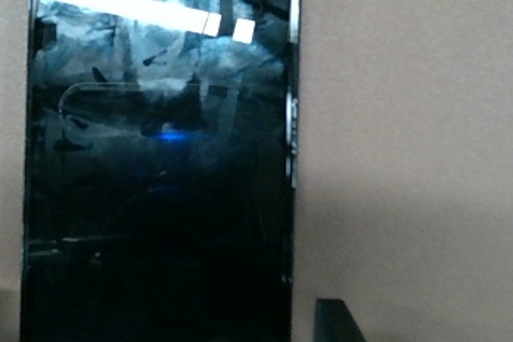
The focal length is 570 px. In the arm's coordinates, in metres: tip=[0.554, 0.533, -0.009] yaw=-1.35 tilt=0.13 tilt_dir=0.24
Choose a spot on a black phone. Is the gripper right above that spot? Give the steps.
Black phone: pixel (161, 131)
Where the gripper would land: (151, 313)
Offset right in the image ≈ 0.005 m
Offset up in the image ≈ 0.053 m
Image right, in the arm's axes = (cos(yaw), sin(yaw)) = (cos(-1.35), sin(-1.35)) = (0.219, -0.976)
Image up, in the arm's axes = (-sin(yaw), cos(yaw)) = (0.976, 0.219)
Move = offset right × image right + offset up × image up = 0.005 × (0.219, -0.976) + 0.053 × (0.976, 0.219) = (0.053, 0.007) m
Target = tip + move = (0.554, 0.533) + (0.053, 0.007) = (0.607, 0.540) m
Distance to move = √(0.053² + 0.007²) = 0.053 m
Lined up (within 0.02 m)? 0.053 ≥ 0.02, so no
